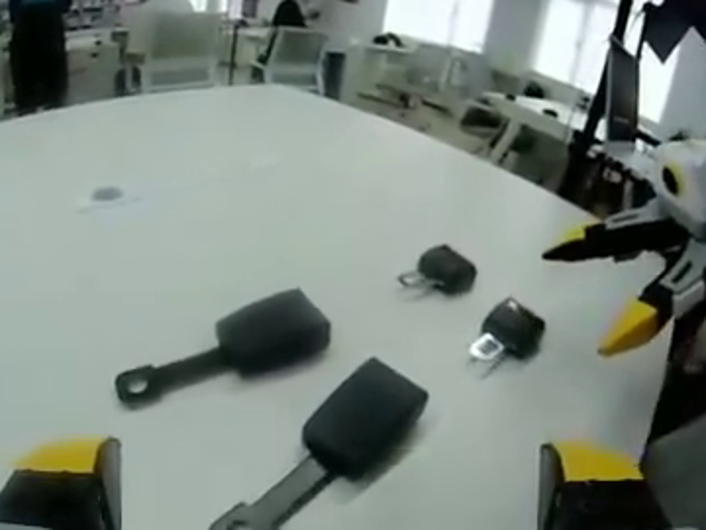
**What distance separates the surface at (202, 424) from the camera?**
23.9 cm

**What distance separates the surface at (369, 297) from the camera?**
38.3 cm

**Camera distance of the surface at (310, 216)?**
49.5 cm

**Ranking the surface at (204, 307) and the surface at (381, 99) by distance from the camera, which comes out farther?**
the surface at (381, 99)

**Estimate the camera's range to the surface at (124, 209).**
43.7 cm

